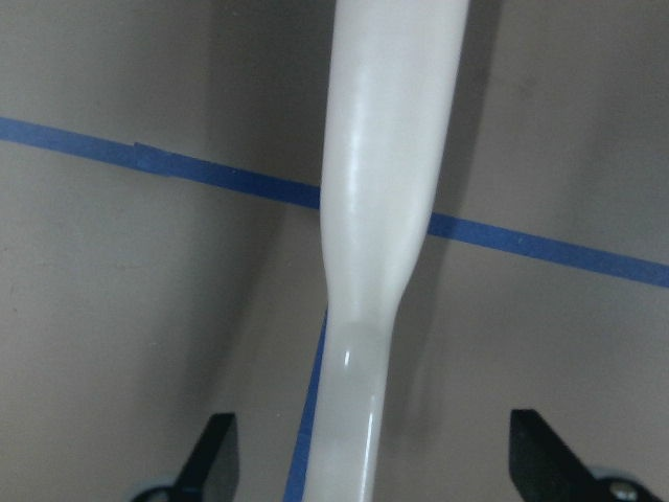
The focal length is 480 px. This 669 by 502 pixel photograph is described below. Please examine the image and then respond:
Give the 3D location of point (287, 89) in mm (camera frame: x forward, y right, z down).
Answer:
(198, -22, -65)

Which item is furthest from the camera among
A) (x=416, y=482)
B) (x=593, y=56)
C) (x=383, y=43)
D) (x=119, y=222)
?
(x=416, y=482)

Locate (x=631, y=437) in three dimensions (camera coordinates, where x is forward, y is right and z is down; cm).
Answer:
(23.4, 14.2, 9.3)

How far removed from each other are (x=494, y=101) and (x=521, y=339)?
0.107m

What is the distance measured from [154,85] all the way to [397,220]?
12.1 cm

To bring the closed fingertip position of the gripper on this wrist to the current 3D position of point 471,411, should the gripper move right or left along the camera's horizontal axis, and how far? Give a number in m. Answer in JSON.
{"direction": "right", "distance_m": 0.053}

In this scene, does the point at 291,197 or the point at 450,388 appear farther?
the point at 450,388

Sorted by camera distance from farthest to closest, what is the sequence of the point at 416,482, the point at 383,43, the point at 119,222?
the point at 416,482, the point at 119,222, the point at 383,43

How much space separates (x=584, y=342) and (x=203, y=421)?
0.615 ft

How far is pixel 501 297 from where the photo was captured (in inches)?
8.58

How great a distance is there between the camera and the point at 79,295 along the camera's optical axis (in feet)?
0.746

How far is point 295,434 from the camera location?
0.241 metres

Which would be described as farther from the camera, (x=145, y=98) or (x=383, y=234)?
(x=145, y=98)

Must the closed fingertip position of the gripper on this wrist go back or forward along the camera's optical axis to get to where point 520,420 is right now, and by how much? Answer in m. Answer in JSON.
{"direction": "back", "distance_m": 0.019}

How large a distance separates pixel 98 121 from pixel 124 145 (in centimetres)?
1.4

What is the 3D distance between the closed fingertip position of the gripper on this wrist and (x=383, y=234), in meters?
0.064

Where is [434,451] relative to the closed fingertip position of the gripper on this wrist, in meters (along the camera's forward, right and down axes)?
(0.081, 0.036, 0.042)

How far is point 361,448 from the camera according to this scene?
15.7 centimetres

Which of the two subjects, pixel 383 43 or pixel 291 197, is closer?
pixel 383 43

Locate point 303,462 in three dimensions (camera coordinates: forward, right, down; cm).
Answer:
(24.6, -1.9, 10.9)

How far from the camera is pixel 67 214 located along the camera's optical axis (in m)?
0.217

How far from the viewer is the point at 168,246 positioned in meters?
0.219

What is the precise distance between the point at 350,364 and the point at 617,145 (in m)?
0.143

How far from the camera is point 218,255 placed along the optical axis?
0.718 ft

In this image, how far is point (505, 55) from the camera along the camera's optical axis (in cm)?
19.1

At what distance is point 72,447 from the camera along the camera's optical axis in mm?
250
